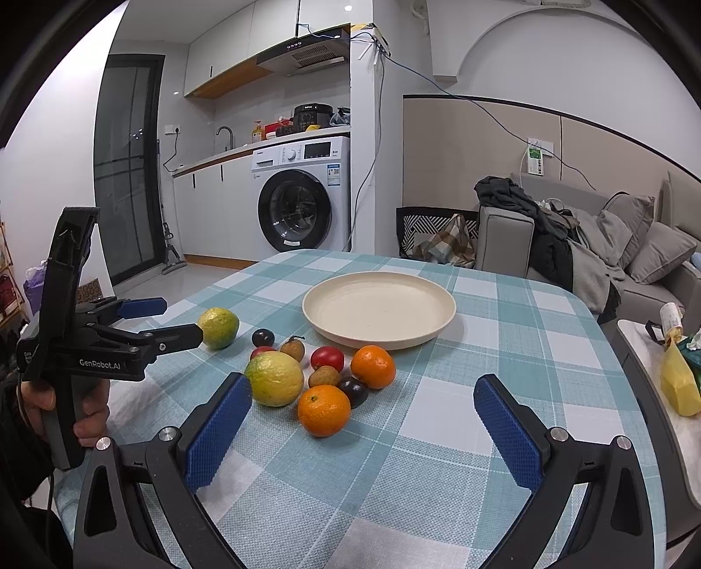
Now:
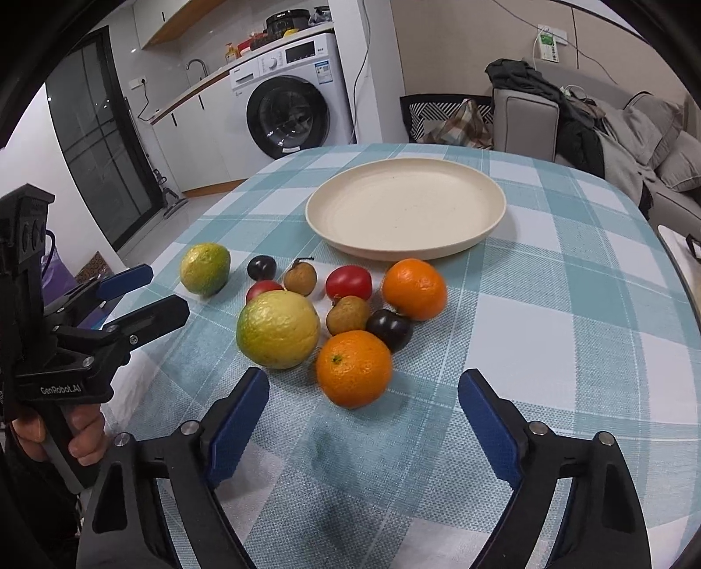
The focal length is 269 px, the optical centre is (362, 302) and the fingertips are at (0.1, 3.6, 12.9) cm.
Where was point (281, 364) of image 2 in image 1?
[273, 401]
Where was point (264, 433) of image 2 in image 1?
[249, 448]
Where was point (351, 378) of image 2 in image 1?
[321, 410]
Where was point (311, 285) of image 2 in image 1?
[300, 356]
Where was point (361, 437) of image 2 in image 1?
[322, 457]
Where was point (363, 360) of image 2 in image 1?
[331, 401]
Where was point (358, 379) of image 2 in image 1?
[326, 412]
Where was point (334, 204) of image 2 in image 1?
[325, 301]
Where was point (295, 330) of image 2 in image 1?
[288, 378]
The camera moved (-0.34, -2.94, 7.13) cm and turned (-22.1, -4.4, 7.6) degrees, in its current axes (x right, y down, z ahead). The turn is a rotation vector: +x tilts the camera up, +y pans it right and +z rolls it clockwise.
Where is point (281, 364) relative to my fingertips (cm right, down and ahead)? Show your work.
In image 1: (273, 401)
Lens distortion: too large to triangulate
Depth ≈ 14.5 cm
Right of the camera ≈ -4.6 cm
Down from the camera ≈ 3.5 cm
From the fingertips = (right, down, depth) − fingertips = (-4.6, 3.5, 14.5) − (0.1, 3.6, 12.9) = (-4.7, -0.1, 1.6) cm
Is that point where the fingertips would close? no
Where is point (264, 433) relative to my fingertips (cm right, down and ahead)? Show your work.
In image 1: (249, 448)
Lens distortion: too large to triangulate
Depth ≈ 13.7 cm
Right of the camera ≈ -5.8 cm
Down from the camera ≈ 7.7 cm
From the fingertips = (right, down, depth) − fingertips = (-5.8, 7.7, 13.7) − (0.1, 3.6, 12.9) = (-5.9, 4.1, 0.8) cm
Is that point where the fingertips would close? no
